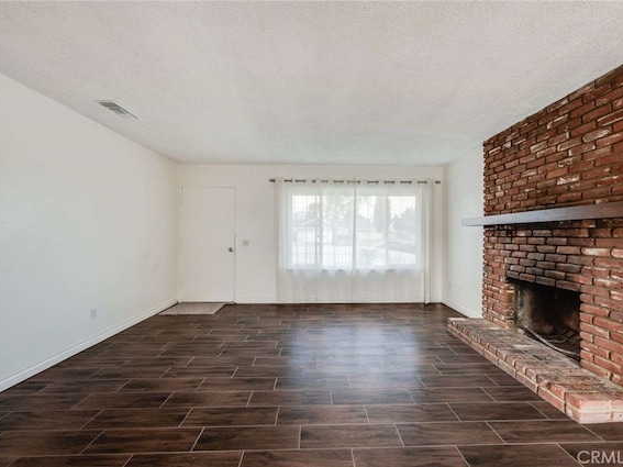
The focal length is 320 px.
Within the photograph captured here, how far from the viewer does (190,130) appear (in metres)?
3.58

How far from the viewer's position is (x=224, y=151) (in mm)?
4446

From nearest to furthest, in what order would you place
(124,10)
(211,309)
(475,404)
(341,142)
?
(124,10) < (475,404) < (341,142) < (211,309)

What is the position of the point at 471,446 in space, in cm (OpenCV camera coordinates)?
(90, 119, 174)

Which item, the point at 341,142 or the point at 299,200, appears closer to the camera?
the point at 341,142

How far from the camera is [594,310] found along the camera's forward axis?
2212 mm

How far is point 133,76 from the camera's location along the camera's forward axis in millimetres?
2376

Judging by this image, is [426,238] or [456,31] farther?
[426,238]

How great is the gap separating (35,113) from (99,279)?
1660 mm

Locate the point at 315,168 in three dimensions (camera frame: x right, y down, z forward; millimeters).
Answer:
(85, -1074, 5272)

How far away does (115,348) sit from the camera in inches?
131

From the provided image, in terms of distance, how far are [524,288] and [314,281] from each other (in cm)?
297

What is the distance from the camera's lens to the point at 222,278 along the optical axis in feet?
17.6

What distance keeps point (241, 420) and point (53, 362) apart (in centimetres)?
200

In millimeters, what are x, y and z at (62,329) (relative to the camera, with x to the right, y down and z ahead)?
(-2254, 868, 2998)

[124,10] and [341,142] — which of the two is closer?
[124,10]

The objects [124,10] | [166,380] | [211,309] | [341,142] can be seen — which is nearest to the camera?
[124,10]

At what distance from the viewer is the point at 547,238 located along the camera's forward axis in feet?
9.02

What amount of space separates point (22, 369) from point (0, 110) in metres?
1.98

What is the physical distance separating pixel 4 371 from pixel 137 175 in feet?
8.24

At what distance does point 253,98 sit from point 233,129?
88 centimetres

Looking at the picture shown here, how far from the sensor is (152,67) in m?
2.25

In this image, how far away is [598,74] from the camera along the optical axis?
2.16 metres
